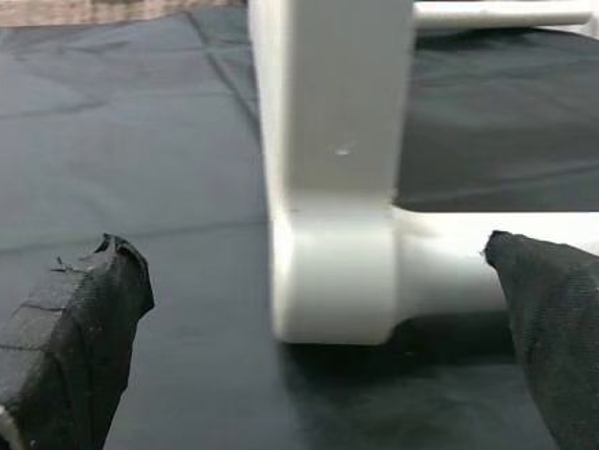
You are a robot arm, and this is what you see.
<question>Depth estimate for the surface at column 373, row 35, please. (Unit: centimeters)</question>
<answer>15.7 centimeters</answer>
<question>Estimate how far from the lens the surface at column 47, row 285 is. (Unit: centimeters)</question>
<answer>8.2 centimeters</answer>
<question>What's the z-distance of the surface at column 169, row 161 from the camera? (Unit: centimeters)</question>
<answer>34.9 centimeters</answer>
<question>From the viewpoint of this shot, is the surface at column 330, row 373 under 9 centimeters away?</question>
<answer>no</answer>
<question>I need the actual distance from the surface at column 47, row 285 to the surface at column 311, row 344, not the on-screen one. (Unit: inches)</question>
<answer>5.3 inches</answer>
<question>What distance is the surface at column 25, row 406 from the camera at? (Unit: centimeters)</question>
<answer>6.2 centimeters</answer>
